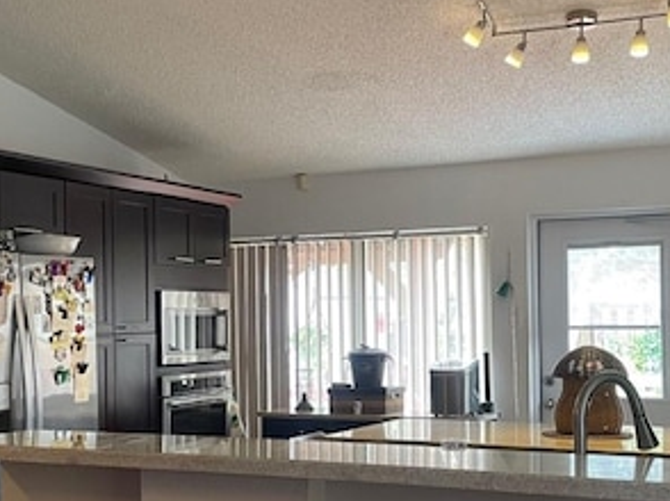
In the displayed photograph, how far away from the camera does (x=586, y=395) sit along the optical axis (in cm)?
230

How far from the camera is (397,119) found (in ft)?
18.5

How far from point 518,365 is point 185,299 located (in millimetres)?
1937

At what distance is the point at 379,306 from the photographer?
21.3 feet

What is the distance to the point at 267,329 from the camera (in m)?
6.72

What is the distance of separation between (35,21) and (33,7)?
140 millimetres

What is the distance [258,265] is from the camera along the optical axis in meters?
6.80

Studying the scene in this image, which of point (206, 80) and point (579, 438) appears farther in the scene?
point (206, 80)

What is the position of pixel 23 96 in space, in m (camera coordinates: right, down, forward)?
(-1.63, -0.80, 5.52)

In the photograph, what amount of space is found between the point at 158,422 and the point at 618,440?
2.71 meters

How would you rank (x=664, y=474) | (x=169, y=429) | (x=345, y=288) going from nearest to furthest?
(x=664, y=474) → (x=169, y=429) → (x=345, y=288)

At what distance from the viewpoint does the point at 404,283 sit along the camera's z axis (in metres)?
6.41

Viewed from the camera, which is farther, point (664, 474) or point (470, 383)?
point (470, 383)

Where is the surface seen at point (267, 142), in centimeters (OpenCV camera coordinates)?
(-39, -62, 614)

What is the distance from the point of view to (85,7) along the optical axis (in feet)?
14.9

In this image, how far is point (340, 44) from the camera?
15.7 feet

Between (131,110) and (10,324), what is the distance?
1818 mm

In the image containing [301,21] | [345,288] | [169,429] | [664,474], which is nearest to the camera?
[664,474]

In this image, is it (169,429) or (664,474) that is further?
(169,429)

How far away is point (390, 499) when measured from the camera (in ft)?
7.94

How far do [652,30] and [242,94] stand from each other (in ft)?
6.60

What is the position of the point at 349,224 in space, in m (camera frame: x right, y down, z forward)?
(0.09, -0.16, 6.60)

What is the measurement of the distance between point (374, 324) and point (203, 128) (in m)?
1.60
